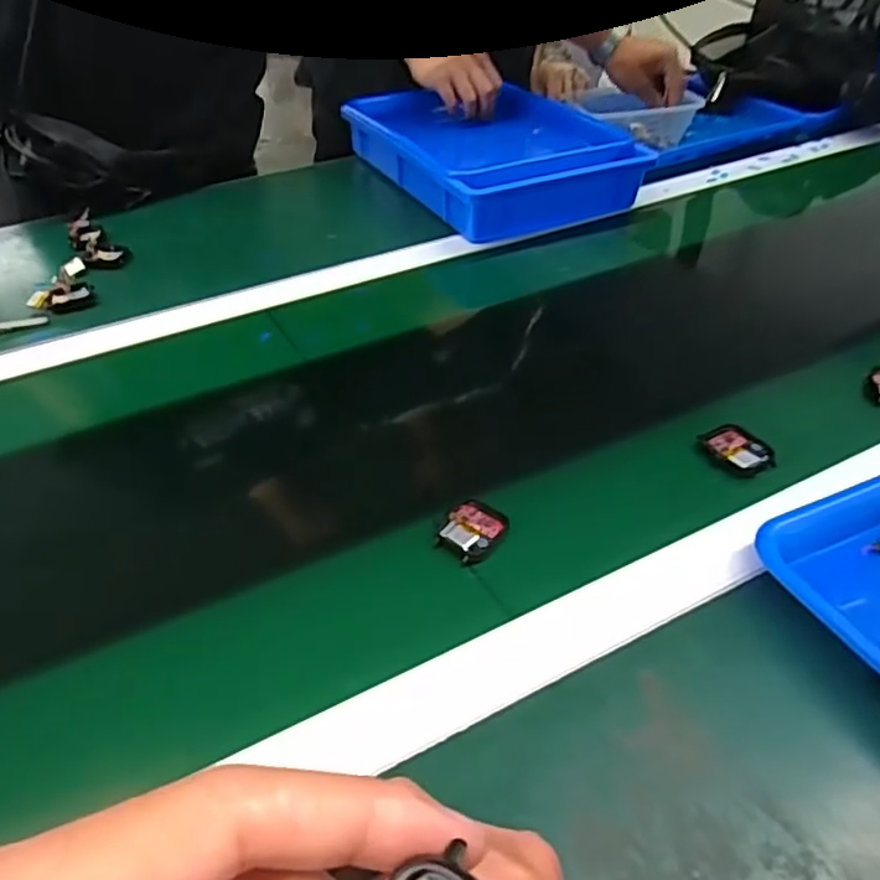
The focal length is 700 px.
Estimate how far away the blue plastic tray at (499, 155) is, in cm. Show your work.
Edges: (371, 167), (655, 151)
Real span ≈ 36.2 cm
Span in pixels = √((655 − 371)² + (167 − 151)²) = 284 px
Distance = focal length × real span / span in pixels = 700 × 36.2 / 284 = 89.2 cm
